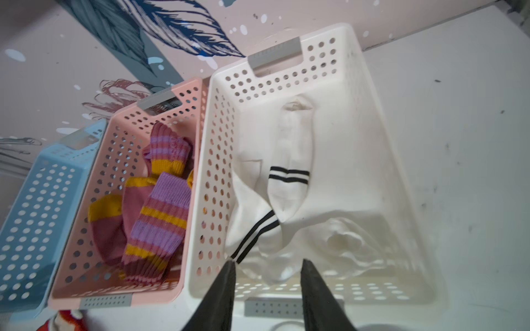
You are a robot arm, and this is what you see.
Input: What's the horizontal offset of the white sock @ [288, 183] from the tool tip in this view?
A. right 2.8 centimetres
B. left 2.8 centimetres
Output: A
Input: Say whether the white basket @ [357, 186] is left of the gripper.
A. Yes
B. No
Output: B
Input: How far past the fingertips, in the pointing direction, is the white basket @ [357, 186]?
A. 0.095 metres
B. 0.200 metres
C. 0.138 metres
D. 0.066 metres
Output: C
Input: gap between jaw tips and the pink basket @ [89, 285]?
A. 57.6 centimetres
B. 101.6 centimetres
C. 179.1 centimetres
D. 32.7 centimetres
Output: D
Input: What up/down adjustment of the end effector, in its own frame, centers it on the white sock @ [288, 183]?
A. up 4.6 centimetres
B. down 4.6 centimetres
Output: B
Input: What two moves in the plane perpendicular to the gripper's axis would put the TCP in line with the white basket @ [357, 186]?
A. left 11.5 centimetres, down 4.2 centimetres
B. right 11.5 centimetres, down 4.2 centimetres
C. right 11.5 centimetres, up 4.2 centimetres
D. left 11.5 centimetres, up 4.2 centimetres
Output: B
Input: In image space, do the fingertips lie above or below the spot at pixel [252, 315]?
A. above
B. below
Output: A
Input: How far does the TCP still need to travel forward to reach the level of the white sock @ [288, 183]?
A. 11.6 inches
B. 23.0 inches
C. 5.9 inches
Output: C
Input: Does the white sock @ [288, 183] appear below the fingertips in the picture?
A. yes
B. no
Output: B
